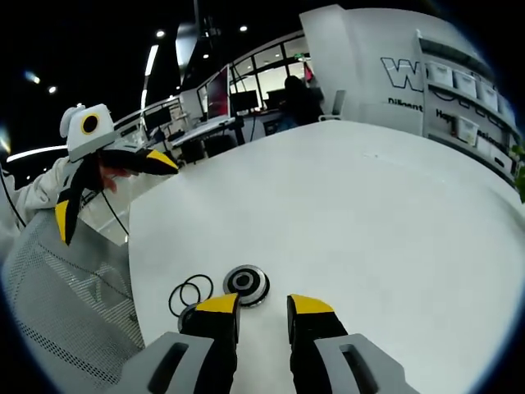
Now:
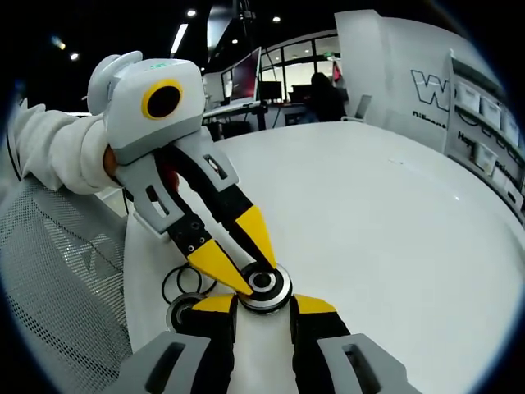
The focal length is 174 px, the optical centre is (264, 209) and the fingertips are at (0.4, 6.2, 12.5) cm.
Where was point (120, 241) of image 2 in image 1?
[125, 267]
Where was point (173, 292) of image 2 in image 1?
[179, 307]
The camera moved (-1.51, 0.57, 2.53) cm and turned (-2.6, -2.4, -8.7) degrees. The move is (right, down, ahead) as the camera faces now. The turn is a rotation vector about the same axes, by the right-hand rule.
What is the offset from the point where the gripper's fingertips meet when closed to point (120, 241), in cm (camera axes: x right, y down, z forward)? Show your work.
Match in image 1: (125, 267)
Lens distortion: too large to triangulate
Depth by eye ≈ 19.4 cm
Right of the camera ≈ -21.8 cm
Down from the camera ≈ 4.9 cm
From the fingertips = (right, down, depth) − fingertips = (-21.8, 4.9, 19.4) − (0.4, 6.2, 12.5) = (-22.2, -1.3, 6.9) cm
Would closing now pinch that exact spot? no
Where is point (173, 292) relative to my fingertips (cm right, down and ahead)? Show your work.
Match in image 1: (179, 307)
Lens distortion: too large to triangulate
Depth by eye ≈ 13.4 cm
Right of the camera ≈ -8.6 cm
Down from the camera ≈ 7.8 cm
From the fingertips = (right, down, depth) − fingertips = (-8.6, 7.8, 13.4) − (0.4, 6.2, 12.5) = (-9.0, 1.6, 0.9) cm
Would closing now pinch that exact spot? no
